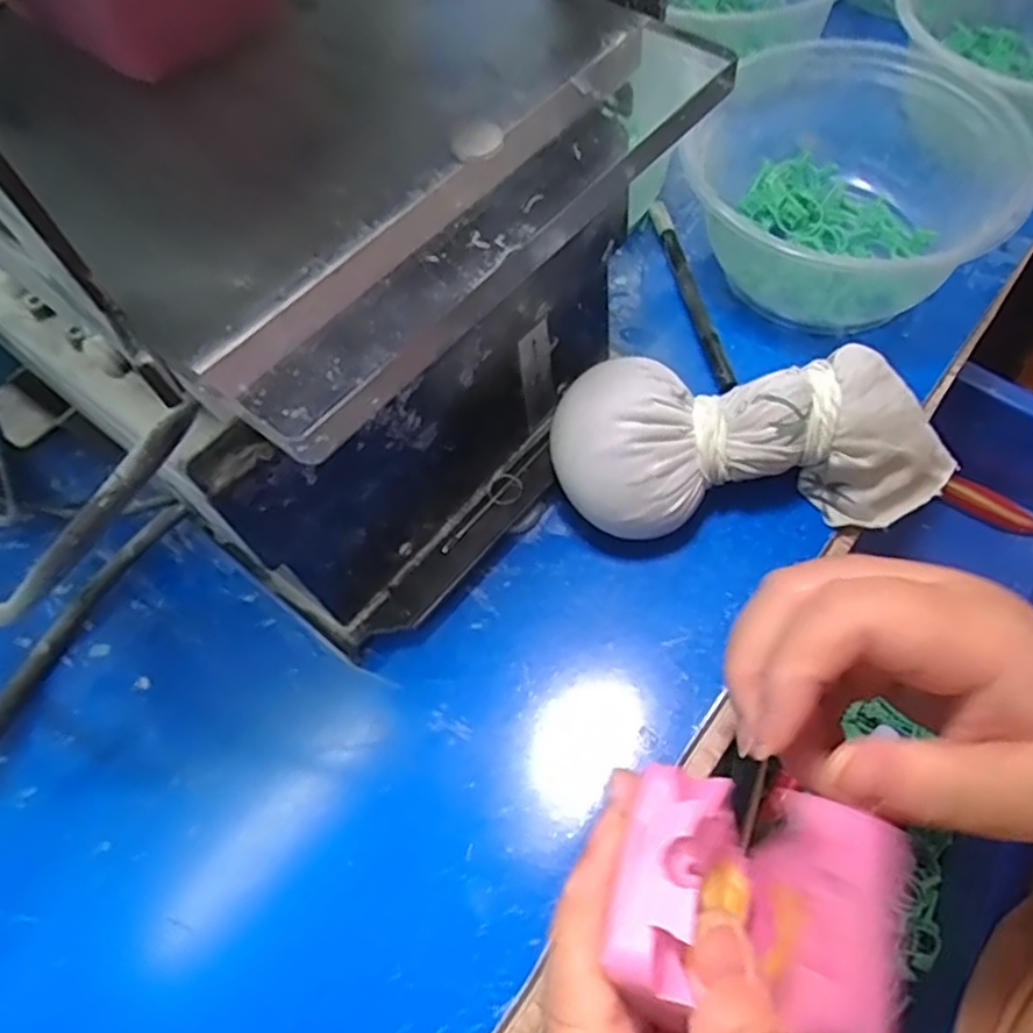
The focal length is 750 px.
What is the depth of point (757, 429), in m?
0.248
